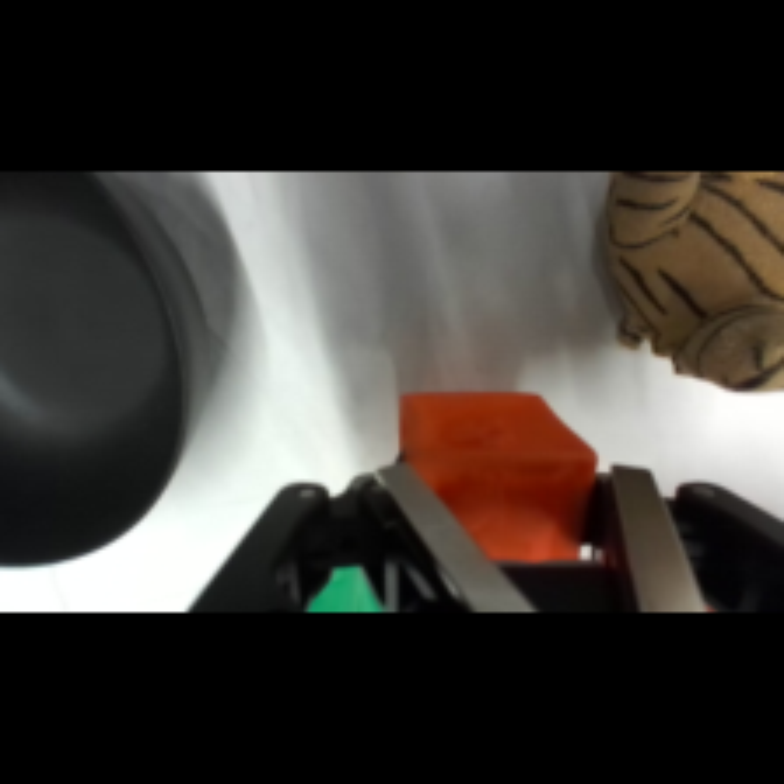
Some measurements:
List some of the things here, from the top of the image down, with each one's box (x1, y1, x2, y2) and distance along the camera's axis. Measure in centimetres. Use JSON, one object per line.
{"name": "tiger toy", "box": [609, 172, 784, 392], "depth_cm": 14.7}
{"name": "black bowl", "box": [0, 172, 189, 567], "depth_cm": 20.8}

